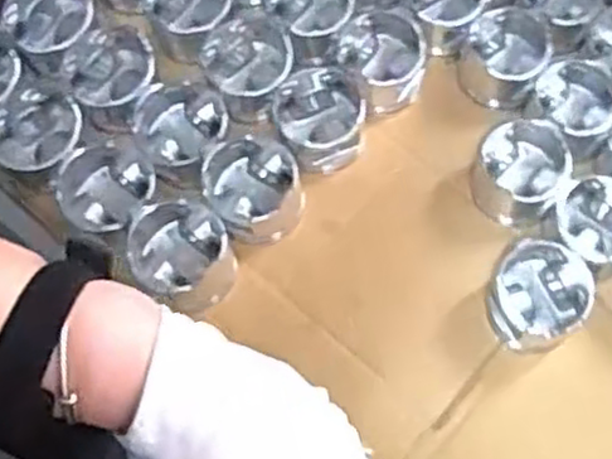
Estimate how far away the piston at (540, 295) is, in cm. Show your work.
Opposite edges: (540, 238), (540, 351)
Real size ≈ 12.2 cm
Size in pixels = 351 − 238 = 113 px
Focal length ≈ 850 px
Depth = focal length × real size / size in pixels = 850 × 12.2 / 113 = 91.8 cm
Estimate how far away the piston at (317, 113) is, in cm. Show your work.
Opposite edges: (322, 65), (322, 175)
Real size ≈ 12.7 cm
Size in pixels = 175 − 65 = 110 px
Depth = focal length × real size / size in pixels = 850 × 12.7 / 110 = 98.1 cm
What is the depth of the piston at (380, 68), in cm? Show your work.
Opposite edges: (357, 15), (412, 101)
Real size ≈ 12.1 cm
Size in pixels = √((412 − 357)² + (101 − 15)²) = 102 px
Depth = focal length × real size / size in pixels = 850 × 12.1 / 102 = 100.8 cm
